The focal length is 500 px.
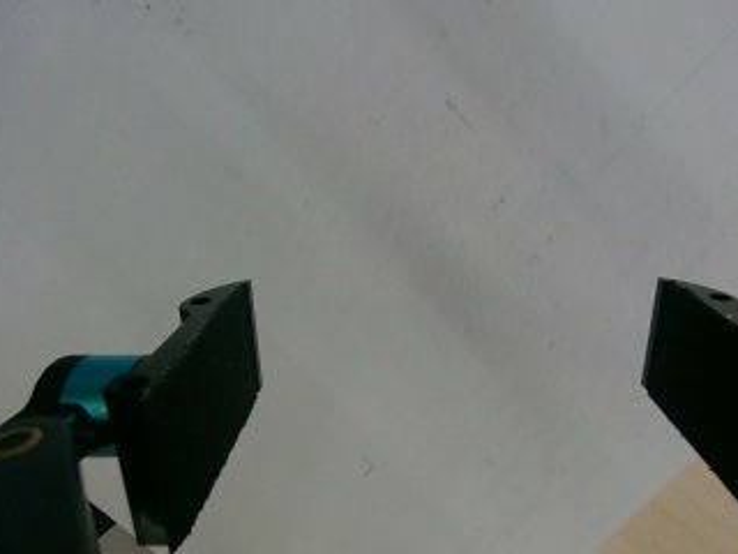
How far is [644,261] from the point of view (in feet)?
0.66

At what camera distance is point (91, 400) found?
7.5cm

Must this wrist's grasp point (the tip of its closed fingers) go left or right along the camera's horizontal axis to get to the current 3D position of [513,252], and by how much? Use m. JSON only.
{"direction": "right", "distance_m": 0.045}

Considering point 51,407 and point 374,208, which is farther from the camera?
point 374,208

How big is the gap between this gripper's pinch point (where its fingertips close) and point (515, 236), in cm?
10.6

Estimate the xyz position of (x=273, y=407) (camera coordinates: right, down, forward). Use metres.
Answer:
(-0.041, 0.057, 0.221)

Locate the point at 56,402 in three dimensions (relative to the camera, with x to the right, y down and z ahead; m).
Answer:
(-0.045, 0.018, 0.075)

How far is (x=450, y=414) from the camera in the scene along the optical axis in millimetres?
217

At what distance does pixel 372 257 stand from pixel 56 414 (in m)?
0.14

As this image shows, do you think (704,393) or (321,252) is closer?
(704,393)

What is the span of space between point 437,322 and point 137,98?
15.1 cm

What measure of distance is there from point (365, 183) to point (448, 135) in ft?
0.13

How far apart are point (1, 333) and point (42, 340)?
18 millimetres

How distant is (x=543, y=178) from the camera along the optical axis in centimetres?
20.0

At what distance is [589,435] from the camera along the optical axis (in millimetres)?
214

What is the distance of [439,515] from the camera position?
224 mm

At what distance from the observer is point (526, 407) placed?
214 mm

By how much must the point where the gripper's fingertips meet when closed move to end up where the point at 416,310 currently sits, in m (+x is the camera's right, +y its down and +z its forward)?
(0.005, 0.006, 0.099)

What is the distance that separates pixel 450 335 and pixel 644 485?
0.11 meters

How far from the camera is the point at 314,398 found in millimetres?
220

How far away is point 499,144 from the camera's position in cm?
19.9

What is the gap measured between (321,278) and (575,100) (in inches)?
4.93

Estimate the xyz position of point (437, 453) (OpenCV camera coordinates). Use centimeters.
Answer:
(3.0, 7.8, 22.0)

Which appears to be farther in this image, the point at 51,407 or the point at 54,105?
the point at 54,105

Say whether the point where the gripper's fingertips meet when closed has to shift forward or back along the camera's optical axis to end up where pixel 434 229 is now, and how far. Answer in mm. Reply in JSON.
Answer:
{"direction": "forward", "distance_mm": 94}
